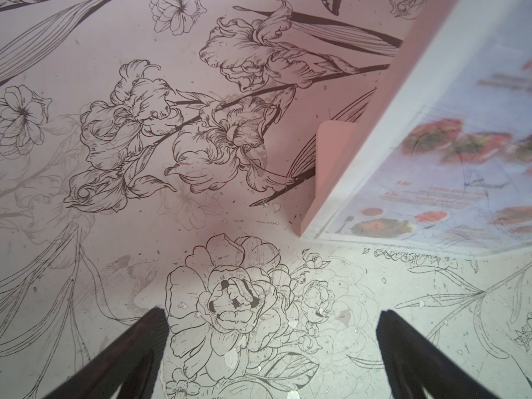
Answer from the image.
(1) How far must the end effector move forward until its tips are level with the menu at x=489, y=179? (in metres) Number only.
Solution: 0.023
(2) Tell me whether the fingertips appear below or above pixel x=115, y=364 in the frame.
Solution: above
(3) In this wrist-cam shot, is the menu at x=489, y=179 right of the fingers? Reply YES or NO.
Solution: YES
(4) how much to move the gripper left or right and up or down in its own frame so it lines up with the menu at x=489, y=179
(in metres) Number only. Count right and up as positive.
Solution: (0.089, 0.052)
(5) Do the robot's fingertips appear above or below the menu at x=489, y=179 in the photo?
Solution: below
